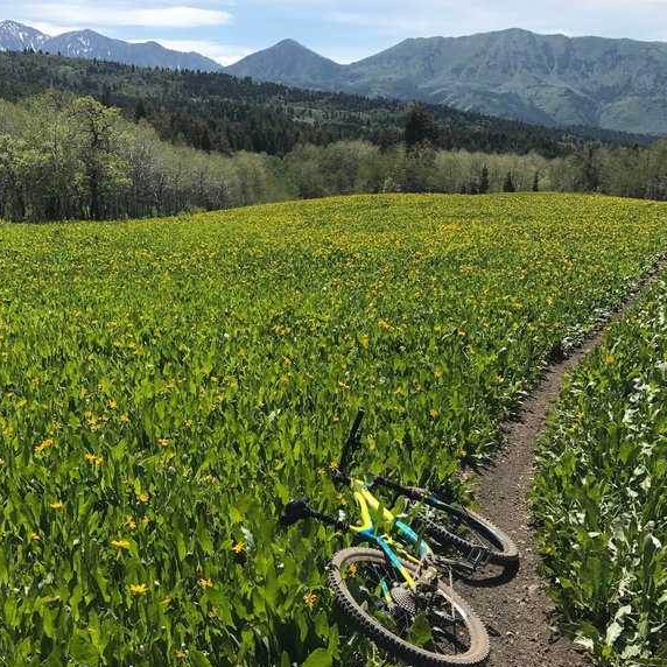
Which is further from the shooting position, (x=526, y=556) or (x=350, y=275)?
(x=350, y=275)

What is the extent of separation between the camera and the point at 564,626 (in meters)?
4.85

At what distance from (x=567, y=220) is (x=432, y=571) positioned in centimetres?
3363

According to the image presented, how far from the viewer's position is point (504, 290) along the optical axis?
1526 cm

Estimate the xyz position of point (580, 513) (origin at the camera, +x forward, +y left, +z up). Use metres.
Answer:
(5.72, -2.47, -1.81)

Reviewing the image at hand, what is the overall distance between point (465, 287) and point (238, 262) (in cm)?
855

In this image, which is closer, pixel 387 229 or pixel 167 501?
pixel 167 501

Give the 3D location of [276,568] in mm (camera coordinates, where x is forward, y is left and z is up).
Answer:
(4498, 444, -1848)

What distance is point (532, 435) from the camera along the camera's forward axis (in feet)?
29.0

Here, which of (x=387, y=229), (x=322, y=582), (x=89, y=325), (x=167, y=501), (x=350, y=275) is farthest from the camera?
(x=387, y=229)

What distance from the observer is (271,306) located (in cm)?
1370

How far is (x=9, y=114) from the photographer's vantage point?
6424 centimetres

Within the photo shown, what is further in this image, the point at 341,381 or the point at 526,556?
the point at 341,381

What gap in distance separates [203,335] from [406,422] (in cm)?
519

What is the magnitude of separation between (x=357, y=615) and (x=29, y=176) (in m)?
66.3

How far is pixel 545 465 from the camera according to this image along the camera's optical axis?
711 cm

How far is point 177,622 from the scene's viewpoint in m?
4.04

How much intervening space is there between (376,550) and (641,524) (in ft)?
9.03

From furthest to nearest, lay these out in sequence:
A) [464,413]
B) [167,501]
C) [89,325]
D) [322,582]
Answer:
[89,325] > [464,413] > [167,501] > [322,582]

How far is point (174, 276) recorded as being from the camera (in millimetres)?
17889

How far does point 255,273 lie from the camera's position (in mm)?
18487

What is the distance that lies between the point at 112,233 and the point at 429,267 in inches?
752

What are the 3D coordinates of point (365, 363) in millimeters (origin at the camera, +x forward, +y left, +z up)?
(9758, -549, -509)
